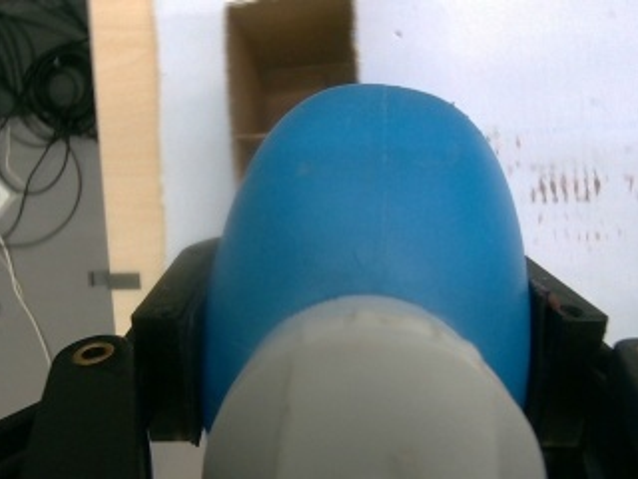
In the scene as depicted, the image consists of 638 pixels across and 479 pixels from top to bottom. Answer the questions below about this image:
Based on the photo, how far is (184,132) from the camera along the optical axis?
505mm

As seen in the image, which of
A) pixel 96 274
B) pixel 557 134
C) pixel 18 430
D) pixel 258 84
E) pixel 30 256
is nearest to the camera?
pixel 18 430

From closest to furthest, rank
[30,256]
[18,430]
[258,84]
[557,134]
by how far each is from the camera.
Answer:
[18,430] → [258,84] → [557,134] → [30,256]

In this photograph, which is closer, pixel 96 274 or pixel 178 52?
pixel 178 52

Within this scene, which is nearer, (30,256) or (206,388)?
(206,388)

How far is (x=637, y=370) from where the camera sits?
0.214 feet

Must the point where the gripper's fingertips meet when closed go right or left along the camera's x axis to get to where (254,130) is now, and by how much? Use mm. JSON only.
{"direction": "left", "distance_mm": 67}

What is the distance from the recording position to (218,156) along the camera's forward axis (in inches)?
19.83

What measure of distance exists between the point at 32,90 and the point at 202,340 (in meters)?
1.42

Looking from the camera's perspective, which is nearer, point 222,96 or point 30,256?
point 222,96

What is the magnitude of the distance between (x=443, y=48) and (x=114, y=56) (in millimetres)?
383

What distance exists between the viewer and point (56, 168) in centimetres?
121.0

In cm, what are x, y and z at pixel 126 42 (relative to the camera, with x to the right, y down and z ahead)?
(-23.1, -23.6, 50.8)

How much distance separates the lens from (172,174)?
511 mm

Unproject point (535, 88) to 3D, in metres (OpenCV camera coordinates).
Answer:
(0.230, -0.160, 0.467)

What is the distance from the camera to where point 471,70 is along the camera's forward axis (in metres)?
0.47

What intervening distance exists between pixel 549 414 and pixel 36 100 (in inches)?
56.88

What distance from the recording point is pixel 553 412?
0.256 feet

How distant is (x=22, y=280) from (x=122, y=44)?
1.05 metres

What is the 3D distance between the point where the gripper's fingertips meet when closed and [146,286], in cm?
48.1

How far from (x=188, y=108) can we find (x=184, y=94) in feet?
0.06

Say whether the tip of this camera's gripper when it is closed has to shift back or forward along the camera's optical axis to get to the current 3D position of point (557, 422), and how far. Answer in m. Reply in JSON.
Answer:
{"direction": "back", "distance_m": 0.035}

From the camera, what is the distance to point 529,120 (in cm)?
47.0

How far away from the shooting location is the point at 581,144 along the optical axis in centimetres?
46.8

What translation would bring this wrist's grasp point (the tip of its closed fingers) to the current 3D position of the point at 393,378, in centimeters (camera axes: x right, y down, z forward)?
(0.4, 1.0, -5.9)

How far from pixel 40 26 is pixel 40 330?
0.87 meters

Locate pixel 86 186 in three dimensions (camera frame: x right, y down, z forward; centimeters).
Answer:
(-66.6, -15.1, 121.2)
